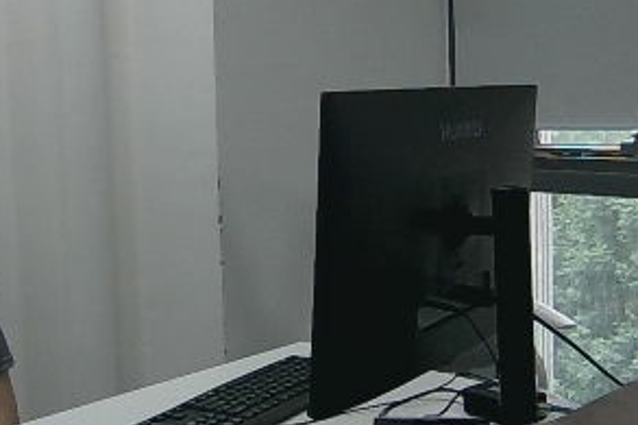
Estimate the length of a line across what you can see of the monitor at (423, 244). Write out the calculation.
Actual size ≈ 31.8 cm
Edges: (423, 88), (423, 371)
Size in the image = 371 - 88 = 283 px
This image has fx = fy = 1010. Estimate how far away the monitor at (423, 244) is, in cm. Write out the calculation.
Depth = focal length · actual size / size in the image = 1010 · 31.8 / 283 = 113.5 cm
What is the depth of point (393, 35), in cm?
277.1
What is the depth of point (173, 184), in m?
2.400
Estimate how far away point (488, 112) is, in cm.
120.1
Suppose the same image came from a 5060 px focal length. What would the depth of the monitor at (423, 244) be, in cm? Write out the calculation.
Depth = focal length · actual size / size in the image = 5060 · 31.8 / 283 = 568.6 cm
